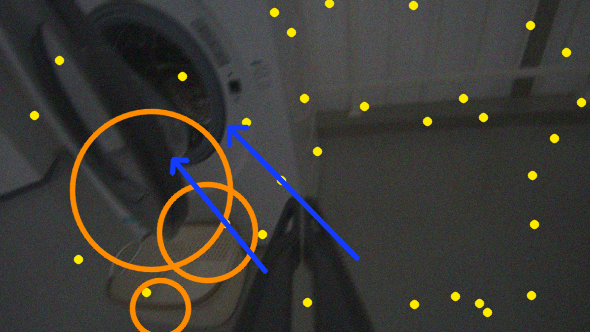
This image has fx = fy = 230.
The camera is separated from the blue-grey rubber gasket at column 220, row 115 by 446 millimetres.
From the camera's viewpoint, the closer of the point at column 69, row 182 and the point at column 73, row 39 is the point at column 73, row 39.
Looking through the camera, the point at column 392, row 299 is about 457 millimetres away.
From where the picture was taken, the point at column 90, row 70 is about 207 millimetres away.
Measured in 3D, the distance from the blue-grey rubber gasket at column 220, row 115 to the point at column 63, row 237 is 885 millimetres.
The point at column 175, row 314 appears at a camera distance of 394 millimetres.
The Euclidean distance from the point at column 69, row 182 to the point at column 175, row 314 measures 1278 millimetres.
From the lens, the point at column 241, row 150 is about 481 millimetres away.
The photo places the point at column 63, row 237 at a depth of 809 millimetres.
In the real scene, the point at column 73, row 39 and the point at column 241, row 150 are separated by 307 millimetres, point to point.
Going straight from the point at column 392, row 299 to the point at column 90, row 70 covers 596 millimetres.
